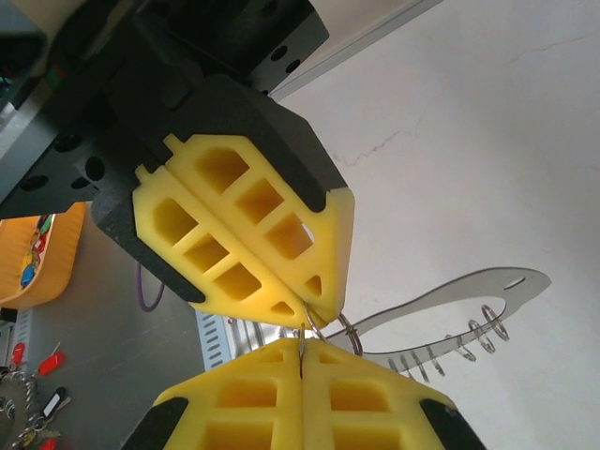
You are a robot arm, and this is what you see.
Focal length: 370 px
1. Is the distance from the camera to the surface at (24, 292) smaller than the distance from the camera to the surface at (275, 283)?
No
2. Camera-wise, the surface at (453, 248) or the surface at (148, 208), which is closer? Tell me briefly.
That's the surface at (148, 208).
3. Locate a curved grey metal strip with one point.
(437, 293)
